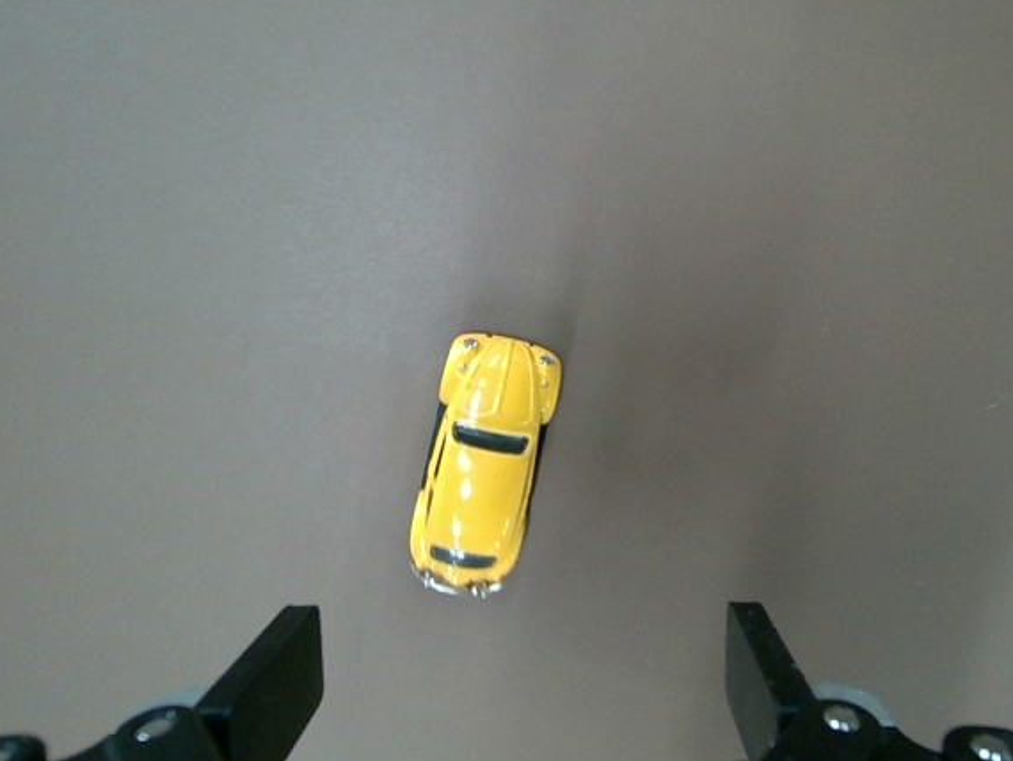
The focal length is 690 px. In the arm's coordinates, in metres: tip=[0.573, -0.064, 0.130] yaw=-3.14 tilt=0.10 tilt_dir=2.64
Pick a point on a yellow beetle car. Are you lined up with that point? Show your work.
Yellow beetle car: pixel (459, 509)
Where the gripper would land: (519, 492)
Gap right in the picture ≈ -0.022 m
Gap up in the picture ≈ -0.004 m
Picture right, in the arm's axes = (cos(yaw), sin(yaw)) = (cos(-3.14), sin(-3.14)) = (-1.000, -0.002)
Picture up, in the arm's axes = (-sin(yaw), cos(yaw)) = (0.002, -1.000)
Move = gap right · picture right + gap up · picture up = -0.022 · (-1.000, -0.002) + (-0.004) · (0.002, -1.000) = (0.022, 0.004) m
Target = tip + move = (0.573, -0.064) + (0.022, 0.004) = (0.595, -0.060) m
Length of the move = √(0.022² + 0.004²) = 0.022 m
Lined up (within 0.02 m)? 0.022 ≥ 0.02, so no
